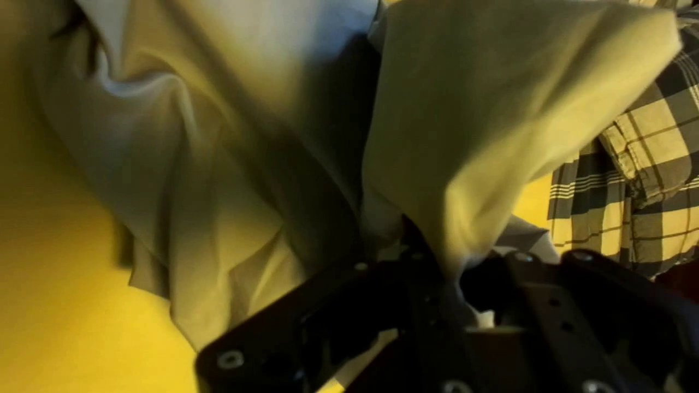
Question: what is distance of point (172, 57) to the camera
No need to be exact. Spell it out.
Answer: one hundred sixty-two millimetres

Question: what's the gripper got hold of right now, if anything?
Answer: It's gripping a piece of plain, pale fabric.

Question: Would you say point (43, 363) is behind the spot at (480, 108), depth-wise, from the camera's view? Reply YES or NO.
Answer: YES

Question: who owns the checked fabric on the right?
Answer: can't tell from the photo

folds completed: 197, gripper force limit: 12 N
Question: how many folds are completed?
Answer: 197 folds

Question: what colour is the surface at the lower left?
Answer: yellow

